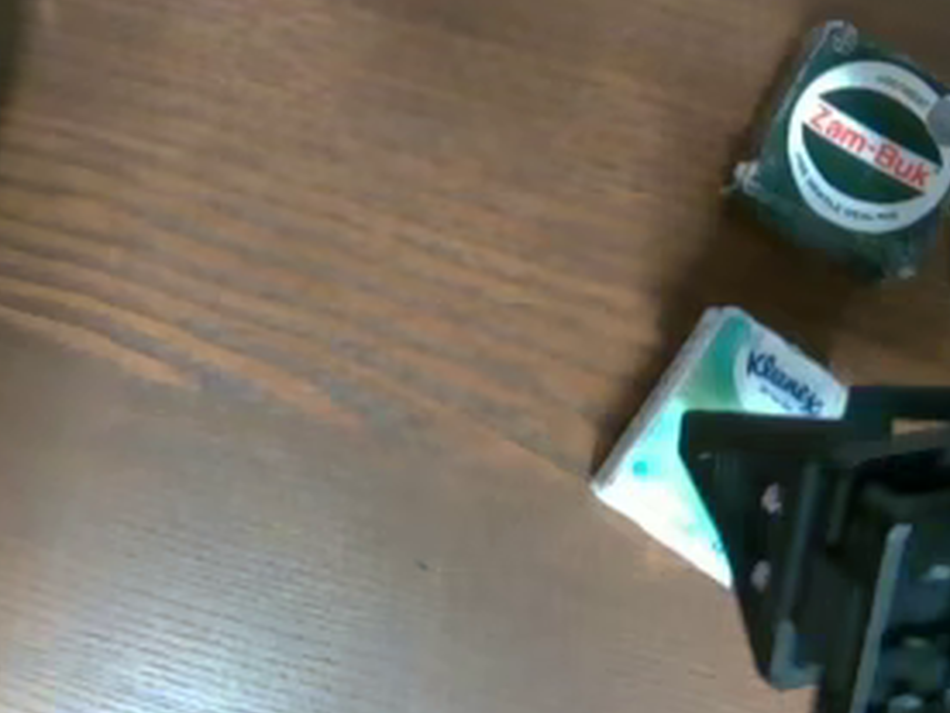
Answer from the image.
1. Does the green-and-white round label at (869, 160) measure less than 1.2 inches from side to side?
No
